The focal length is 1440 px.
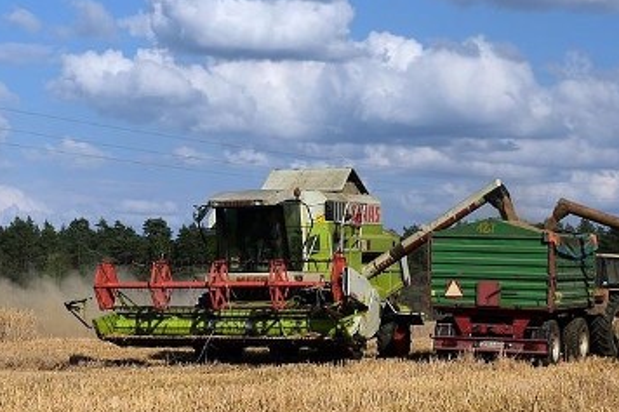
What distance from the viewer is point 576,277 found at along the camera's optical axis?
21.9 meters

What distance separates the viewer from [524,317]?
21178mm

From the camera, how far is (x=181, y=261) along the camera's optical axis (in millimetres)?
23741

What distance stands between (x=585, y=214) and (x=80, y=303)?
8781 mm

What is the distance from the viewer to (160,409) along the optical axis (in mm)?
12715

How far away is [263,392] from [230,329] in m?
6.74

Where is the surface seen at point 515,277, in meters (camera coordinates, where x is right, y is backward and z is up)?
(2.98, -20.95, -1.04)

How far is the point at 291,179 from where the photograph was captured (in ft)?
82.5

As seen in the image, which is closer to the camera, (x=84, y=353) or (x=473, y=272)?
(x=473, y=272)

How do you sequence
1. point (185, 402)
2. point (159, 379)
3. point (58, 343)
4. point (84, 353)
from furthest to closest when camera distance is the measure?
point (58, 343)
point (84, 353)
point (159, 379)
point (185, 402)

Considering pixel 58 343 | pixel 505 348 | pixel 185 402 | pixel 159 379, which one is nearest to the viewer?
pixel 185 402

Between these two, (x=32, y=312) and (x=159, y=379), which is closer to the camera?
(x=159, y=379)

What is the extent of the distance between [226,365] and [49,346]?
8497 millimetres

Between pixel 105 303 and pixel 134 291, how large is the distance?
86 cm

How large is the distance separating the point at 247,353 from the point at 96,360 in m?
2.57

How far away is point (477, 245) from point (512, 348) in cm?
157

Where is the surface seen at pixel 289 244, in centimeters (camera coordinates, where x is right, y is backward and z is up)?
(-32, -2257, -60)

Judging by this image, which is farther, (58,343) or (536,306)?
(58,343)

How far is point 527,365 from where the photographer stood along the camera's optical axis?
1935 cm

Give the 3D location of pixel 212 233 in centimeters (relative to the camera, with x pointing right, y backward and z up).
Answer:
(-154, -2289, -45)

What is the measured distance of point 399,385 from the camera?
50.3ft

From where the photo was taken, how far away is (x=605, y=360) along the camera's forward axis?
20722 millimetres

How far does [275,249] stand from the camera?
22.6 m
